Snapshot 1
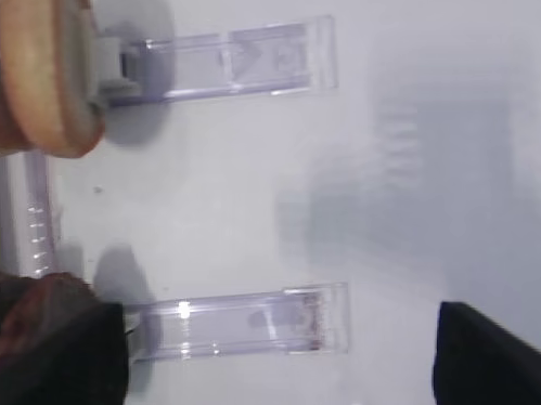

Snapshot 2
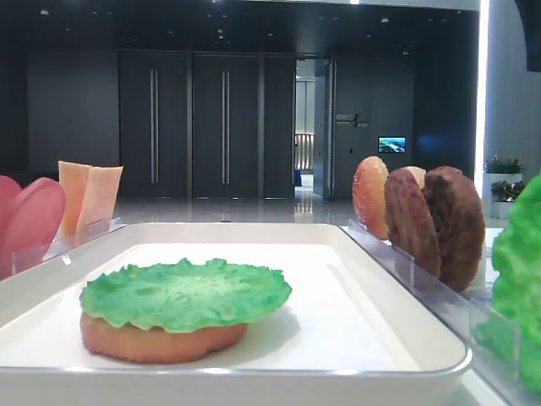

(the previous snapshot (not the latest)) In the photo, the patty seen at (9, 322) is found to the left of the gripper.
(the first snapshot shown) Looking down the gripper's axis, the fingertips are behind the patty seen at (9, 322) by 10 cm.
